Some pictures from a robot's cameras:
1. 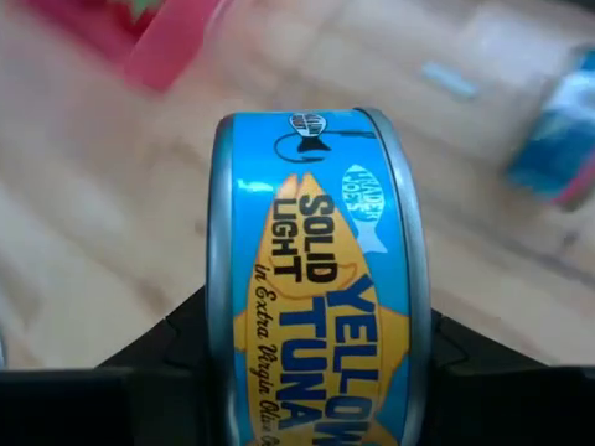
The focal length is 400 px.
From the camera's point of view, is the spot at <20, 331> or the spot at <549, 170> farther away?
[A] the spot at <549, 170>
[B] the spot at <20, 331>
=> [B] the spot at <20, 331>
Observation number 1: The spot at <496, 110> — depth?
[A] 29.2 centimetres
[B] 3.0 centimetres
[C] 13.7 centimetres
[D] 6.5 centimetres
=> [A] 29.2 centimetres
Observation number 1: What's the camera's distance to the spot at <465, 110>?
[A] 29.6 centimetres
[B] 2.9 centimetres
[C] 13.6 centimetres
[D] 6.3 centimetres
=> [A] 29.6 centimetres
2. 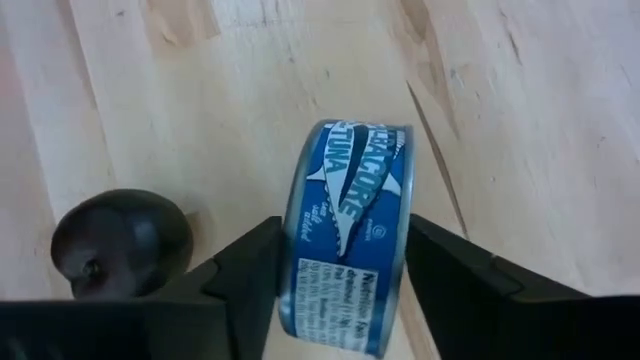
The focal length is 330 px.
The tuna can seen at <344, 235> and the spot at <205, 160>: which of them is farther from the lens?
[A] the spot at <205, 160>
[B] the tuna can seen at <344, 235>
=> [A] the spot at <205, 160>
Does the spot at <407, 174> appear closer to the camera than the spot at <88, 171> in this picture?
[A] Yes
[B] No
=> [A] Yes
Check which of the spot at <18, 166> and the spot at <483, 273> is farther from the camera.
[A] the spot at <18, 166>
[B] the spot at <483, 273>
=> [A] the spot at <18, 166>
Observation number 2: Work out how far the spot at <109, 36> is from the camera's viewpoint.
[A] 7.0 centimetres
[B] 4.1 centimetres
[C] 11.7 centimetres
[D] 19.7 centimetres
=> [D] 19.7 centimetres
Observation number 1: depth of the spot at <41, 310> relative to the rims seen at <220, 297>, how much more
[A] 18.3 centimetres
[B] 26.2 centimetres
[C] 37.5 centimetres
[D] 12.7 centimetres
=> [B] 26.2 centimetres
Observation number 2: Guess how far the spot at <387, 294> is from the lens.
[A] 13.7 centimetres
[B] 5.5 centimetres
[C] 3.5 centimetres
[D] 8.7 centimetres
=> [D] 8.7 centimetres
